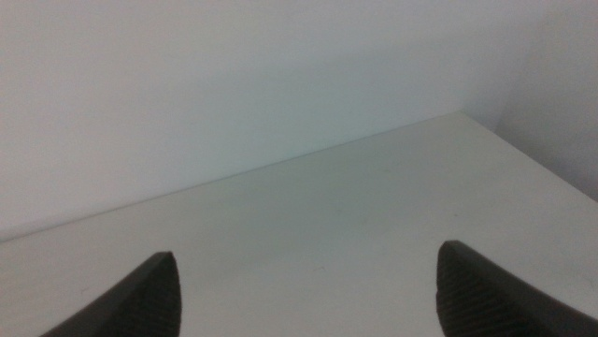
depth of the spot at pixel (502, 85)
[m] Use a full sentence.
In this image, the depth of the spot at pixel (502, 85) is roughly 0.885m.
I'm wondering how far the spot at pixel (133, 131) is from the spot at pixel (148, 60). [m] Use a full sentence.
Measured point to point, the spot at pixel (148, 60) and the spot at pixel (133, 131) are 0.097m apart.
Which is nearest the camera out of the spot at pixel (465, 30) and the spot at pixel (425, 283)? Use a full sentence.
From the camera's viewpoint, the closer of the spot at pixel (465, 30) and the spot at pixel (425, 283) is the spot at pixel (425, 283).
